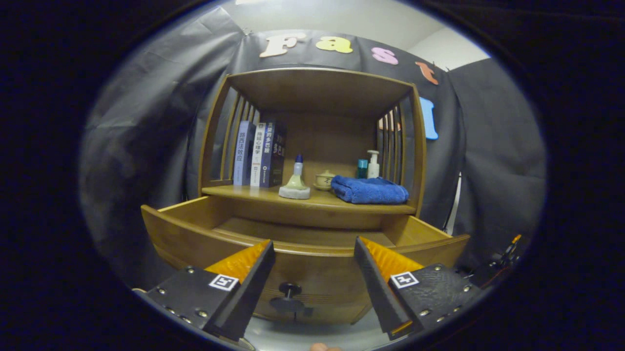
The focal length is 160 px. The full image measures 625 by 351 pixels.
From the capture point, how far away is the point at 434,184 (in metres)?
0.740

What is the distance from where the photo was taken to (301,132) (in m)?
0.675

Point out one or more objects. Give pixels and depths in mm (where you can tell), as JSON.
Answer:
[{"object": "drawer", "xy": [195, 229]}, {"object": "folded blue towel", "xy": [369, 190], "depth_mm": 351}, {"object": "dark round knob", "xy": [289, 291]}, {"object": "white pump bottle", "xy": [373, 165], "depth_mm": 579}, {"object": "small bottle", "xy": [299, 167], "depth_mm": 575}, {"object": "small lidded cup", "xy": [324, 179], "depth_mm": 558}]

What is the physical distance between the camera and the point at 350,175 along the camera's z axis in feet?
2.242

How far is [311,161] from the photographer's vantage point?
0.681 meters

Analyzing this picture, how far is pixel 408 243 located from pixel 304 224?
302 mm

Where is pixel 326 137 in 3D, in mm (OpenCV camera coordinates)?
(45, -223, 675)

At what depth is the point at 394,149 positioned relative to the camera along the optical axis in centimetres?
48.0

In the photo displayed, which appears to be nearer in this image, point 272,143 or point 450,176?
point 272,143

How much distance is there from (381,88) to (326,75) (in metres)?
0.169

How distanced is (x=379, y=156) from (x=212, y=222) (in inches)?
25.04

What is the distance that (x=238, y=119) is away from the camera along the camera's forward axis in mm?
467

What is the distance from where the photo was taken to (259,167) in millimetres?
515

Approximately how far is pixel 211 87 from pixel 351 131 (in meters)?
0.778

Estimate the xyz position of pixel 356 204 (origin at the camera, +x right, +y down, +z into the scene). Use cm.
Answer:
(9.0, 5.9, 35.1)

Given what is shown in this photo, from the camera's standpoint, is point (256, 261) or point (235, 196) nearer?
point (256, 261)

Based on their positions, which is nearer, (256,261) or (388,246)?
(256,261)

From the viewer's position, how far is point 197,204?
11.19 inches
